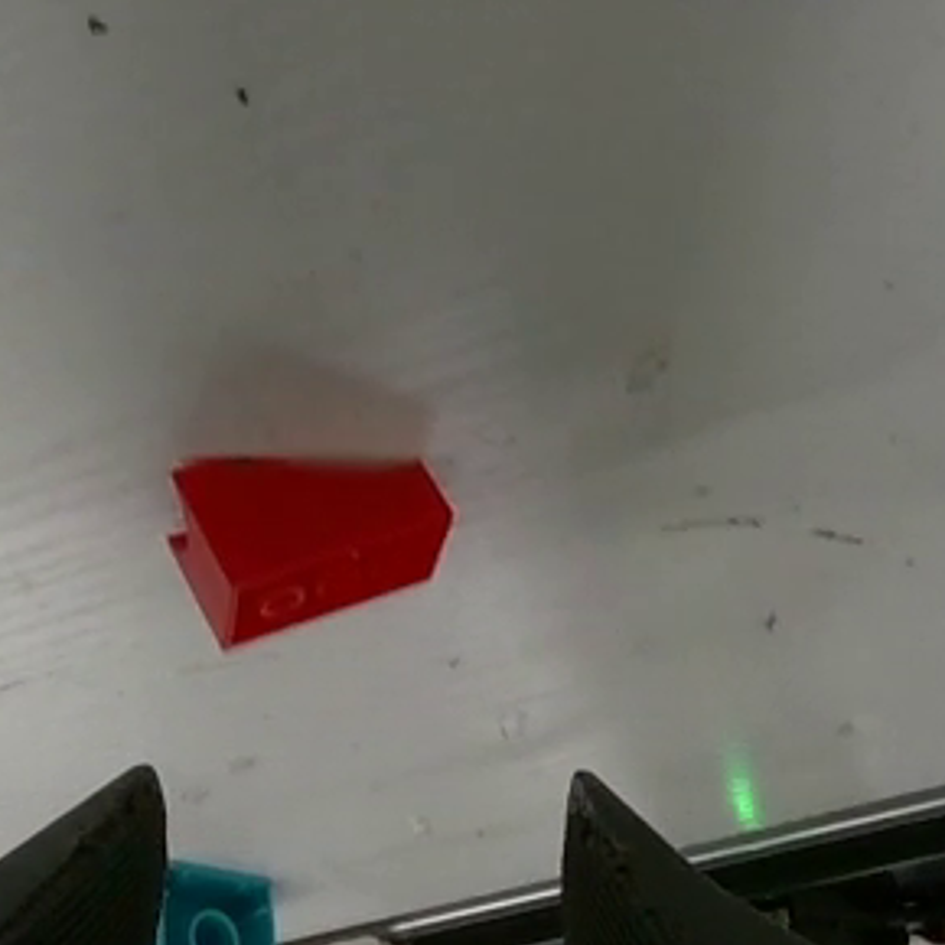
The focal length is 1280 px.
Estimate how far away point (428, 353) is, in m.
0.15
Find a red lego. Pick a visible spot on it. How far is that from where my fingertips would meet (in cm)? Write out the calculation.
Where the fingertips would meet: at (360, 797), depth ~ 14.9 cm
Red lego: at (278, 545), depth ~ 16.0 cm
Forward = object depth - fingertip depth = 16.0 - 14.9 = 1.1 cm
Right of the fingertips ~ -1.1 cm
Down from the fingertips ~ -3.0 cm
Total distance = sqrt(forward**2 + right**2 + down**2) = sqrt(1.1**2 + (-1.1)**2 + (-3.0)**2) = 3.4 cm
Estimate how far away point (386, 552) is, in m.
0.17
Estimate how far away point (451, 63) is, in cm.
11.8
